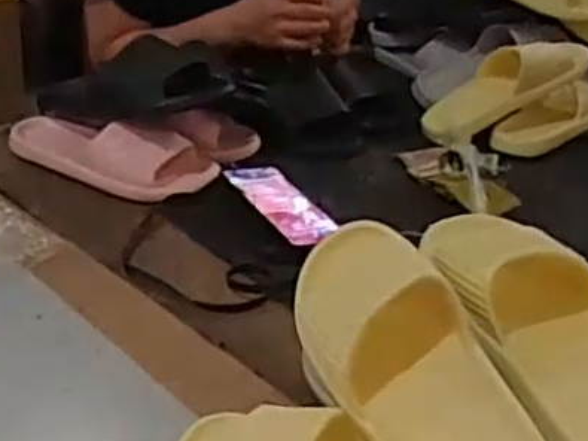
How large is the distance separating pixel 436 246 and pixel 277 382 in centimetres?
17.4

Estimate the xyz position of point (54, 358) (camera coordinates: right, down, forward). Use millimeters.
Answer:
(-201, 115, 737)

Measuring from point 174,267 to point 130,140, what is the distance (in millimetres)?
208

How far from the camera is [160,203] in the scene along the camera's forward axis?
963 millimetres

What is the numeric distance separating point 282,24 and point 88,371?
53.7cm

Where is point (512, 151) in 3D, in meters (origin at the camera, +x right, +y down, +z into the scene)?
(0.294, -0.093, 1.184)

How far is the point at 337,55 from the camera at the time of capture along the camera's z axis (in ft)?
4.12

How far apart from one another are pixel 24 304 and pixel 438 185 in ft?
1.69

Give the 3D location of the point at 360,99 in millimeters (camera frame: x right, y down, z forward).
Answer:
(94, -171, 1236)

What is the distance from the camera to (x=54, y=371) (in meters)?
0.72

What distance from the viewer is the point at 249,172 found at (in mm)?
1005

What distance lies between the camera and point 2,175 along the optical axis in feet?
3.43

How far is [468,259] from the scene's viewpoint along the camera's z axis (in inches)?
25.66

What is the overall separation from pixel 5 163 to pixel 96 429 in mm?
486

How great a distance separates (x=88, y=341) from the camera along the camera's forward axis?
0.76 m

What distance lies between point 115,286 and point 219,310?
0.11 metres

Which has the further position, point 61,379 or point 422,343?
point 61,379

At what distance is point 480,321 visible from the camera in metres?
0.59

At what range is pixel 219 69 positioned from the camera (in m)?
1.06
